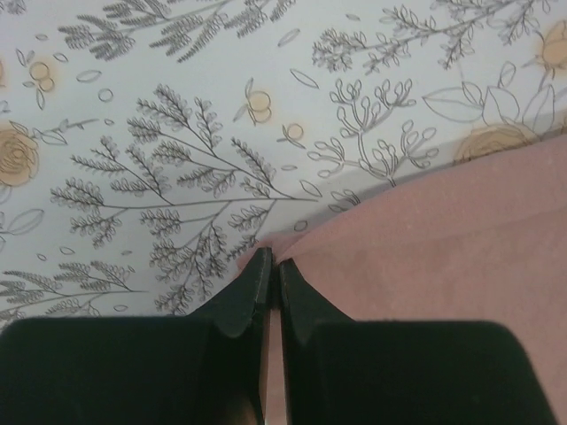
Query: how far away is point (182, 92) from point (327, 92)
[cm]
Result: 6.4
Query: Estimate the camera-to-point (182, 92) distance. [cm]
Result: 15.3
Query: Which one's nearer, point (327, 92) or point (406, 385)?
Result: point (406, 385)
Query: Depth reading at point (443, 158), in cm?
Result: 15.0
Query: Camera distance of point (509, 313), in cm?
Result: 15.6
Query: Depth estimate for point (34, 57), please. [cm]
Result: 15.4
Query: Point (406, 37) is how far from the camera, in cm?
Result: 14.6
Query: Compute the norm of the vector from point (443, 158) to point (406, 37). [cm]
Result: 5.4
